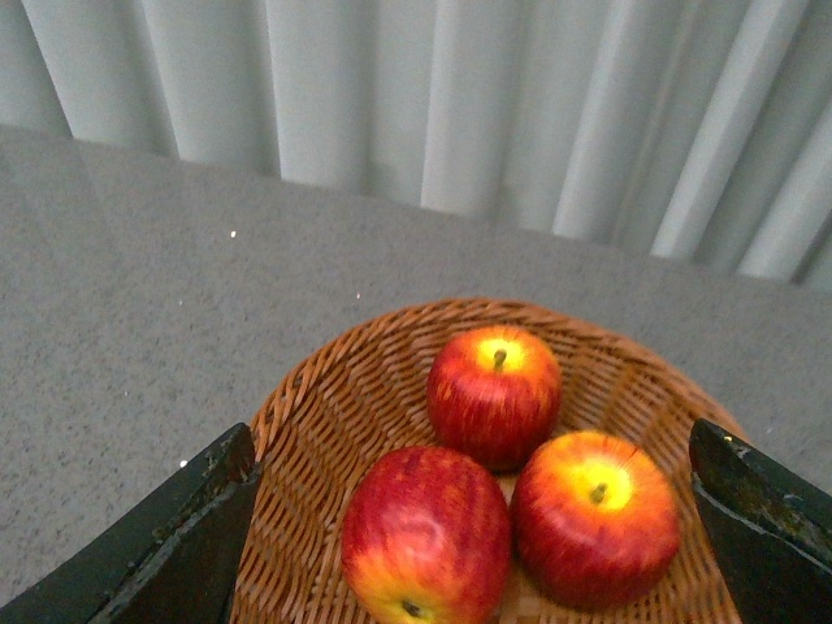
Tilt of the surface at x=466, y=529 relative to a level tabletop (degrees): 25
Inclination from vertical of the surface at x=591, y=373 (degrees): 27
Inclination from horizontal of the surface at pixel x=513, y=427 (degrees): 70
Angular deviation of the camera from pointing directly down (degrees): 53
